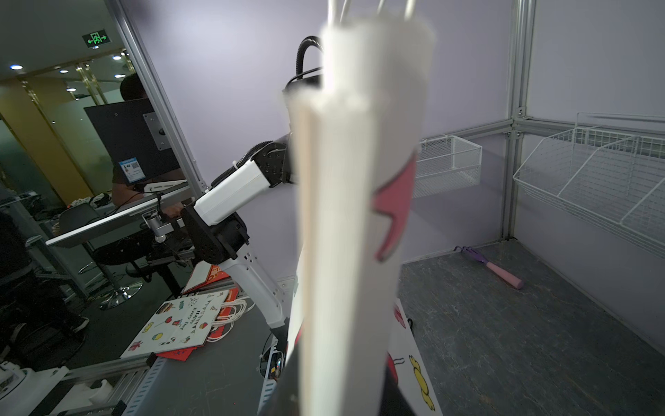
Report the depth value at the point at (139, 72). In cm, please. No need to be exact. 63 centimetres from the camera.
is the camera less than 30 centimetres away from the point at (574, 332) no
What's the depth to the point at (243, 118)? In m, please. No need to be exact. I'd say 0.70 metres.
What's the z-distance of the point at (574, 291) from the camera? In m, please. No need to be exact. It's roughly 0.61 metres from the lens.
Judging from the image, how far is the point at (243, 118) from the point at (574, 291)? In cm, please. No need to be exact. That's roughly 102 centimetres.
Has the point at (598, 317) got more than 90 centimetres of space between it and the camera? no
